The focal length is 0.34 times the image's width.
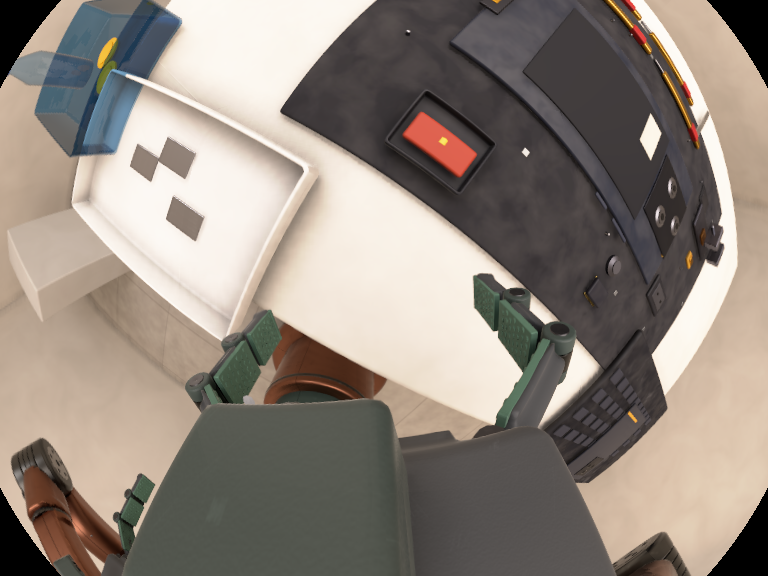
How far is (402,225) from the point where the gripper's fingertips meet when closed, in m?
0.132

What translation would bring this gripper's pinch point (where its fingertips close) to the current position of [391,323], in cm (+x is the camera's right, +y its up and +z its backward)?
(1.7, -2.9, -14.4)

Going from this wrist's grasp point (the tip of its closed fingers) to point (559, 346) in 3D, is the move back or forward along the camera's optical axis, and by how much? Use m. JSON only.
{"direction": "back", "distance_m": 0.086}

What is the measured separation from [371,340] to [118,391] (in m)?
1.819

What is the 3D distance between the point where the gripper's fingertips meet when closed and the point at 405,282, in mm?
130

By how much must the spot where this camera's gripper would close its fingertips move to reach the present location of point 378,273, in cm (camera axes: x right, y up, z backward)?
(0.2, 3.0, -12.0)

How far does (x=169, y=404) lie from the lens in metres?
1.151

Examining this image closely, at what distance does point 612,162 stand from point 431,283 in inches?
11.68

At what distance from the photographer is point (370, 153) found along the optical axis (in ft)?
0.766

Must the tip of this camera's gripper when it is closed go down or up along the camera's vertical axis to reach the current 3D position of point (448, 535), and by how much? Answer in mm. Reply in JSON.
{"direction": "down", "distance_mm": 23}

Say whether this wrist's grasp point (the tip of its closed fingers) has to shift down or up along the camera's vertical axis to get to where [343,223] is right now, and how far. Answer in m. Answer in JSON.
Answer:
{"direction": "up", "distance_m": 0.083}

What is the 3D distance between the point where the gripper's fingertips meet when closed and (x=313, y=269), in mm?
141

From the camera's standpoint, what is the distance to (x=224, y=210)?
24.6cm

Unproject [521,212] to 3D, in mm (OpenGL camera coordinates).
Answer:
(154, 85, -256)

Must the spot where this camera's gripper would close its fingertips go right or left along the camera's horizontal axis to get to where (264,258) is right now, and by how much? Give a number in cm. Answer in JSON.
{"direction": "left", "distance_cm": 11.0}

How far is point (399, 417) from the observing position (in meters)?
1.406

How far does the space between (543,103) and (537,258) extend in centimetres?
18.6

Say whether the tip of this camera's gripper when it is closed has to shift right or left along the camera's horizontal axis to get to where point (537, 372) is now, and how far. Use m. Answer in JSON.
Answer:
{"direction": "right", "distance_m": 0.061}

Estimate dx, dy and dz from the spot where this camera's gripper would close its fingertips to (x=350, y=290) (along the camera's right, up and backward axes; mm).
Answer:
(-30, 11, -127)

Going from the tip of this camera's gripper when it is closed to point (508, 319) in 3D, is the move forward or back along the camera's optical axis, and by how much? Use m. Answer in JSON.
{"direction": "back", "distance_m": 0.056}
